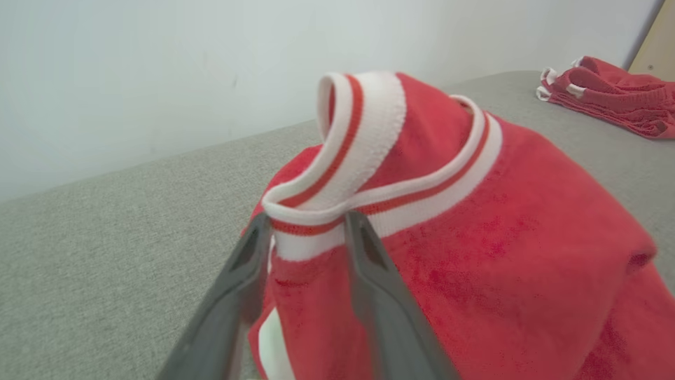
### Depth to the spot at (122, 268), please.
6.6 in

### What distance is the spot at (102, 0) from the camera at?
12.6 in

### How far into the scene is the spot at (162, 80), counting from the camera?
15.2 in

### How far does the spot at (181, 47) lie from the point of view of this shot?
15.0 in

### Ranking the spot at (188, 289) and the spot at (29, 114) by distance from the camera, which comes out farther?
The spot at (29, 114)

### Given 6 in, is the spot at (48, 87) nearer the camera than that? Return a boolean.
False

### Distance from the spot at (122, 268) to the spot at (162, 80)?
11.5 in

### Between the spot at (181, 47) and the spot at (188, 289), what's the distance?
12.9 in

